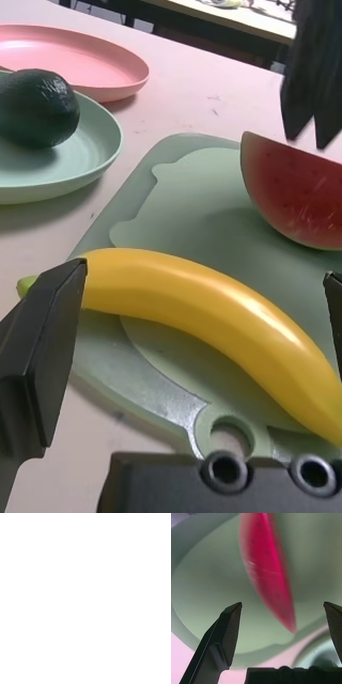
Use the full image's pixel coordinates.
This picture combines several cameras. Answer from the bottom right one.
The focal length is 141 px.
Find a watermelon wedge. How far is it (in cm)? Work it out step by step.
Position in the image: (266, 566)
Opposite edges: (249, 577), (286, 568)
Span in pixels = √((286 − 249)² + (577 − 568)²) = 38 px
Real span ≈ 4.8 cm
Depth = focal length × real span ÷ span in pixels = 141 × 4.8 ÷ 38 = 17.8 cm
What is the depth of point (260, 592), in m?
0.183
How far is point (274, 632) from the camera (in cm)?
21.0
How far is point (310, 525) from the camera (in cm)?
16.7
